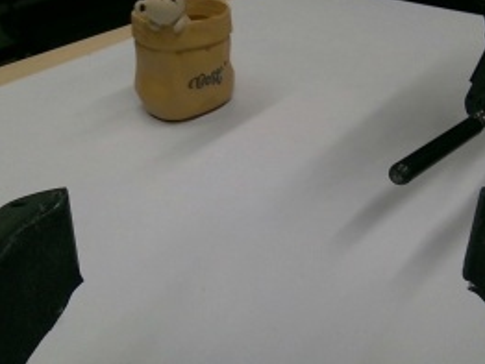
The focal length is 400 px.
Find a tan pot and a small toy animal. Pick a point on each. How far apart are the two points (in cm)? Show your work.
Tan pot: pixel (184, 61), depth ≈ 30.3 cm
Small toy animal: pixel (161, 6), depth ≈ 26.9 cm
Gap across the image ≈ 2.8 cm
Depth gap = 30.3 - 26.9 = 3.4 cm
Total distance = √(gap across the image² + depth gap²) = √(2.8² + 3.4²) = 4.4 cm
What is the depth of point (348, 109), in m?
0.346
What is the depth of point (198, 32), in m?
0.295
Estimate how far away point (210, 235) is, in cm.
23.8
